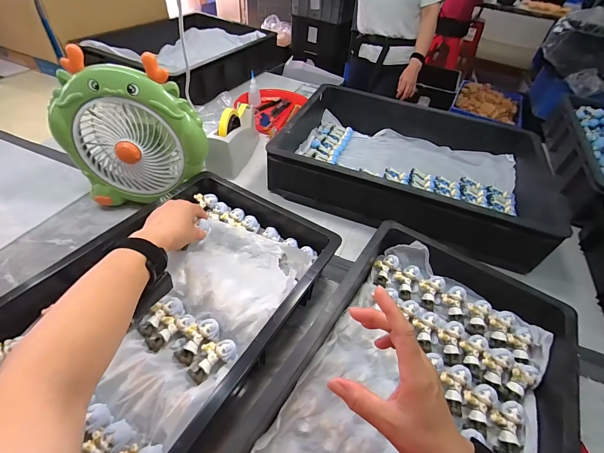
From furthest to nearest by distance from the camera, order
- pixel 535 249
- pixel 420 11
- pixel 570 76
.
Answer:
pixel 570 76
pixel 420 11
pixel 535 249

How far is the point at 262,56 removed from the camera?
1164mm

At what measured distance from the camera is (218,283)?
0.449m

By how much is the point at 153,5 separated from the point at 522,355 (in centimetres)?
150.1

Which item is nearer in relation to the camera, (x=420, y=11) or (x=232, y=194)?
(x=232, y=194)

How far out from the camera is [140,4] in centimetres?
109.7

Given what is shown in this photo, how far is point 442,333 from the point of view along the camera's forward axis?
1.450 feet

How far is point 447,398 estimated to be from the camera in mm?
381

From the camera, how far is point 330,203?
656 millimetres

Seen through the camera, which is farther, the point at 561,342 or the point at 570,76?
the point at 570,76

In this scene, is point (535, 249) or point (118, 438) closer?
point (118, 438)

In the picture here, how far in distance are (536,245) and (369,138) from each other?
50.3cm

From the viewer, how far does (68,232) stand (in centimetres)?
58.4

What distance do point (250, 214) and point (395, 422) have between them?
413 mm

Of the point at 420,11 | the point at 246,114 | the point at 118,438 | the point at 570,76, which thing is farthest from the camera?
the point at 570,76

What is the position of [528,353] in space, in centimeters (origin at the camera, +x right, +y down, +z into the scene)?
(32.7, 18.3, 42.5)

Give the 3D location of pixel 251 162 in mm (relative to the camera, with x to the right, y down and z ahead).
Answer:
(-128, -165, 784)

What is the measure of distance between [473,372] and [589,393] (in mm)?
166

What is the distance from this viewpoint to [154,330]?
0.414 metres

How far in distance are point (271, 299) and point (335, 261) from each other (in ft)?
0.614

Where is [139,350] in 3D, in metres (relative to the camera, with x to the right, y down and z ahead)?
(-0.207, 0.158, 0.391)

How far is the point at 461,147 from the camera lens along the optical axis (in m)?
0.810

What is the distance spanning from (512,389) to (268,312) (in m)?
0.338
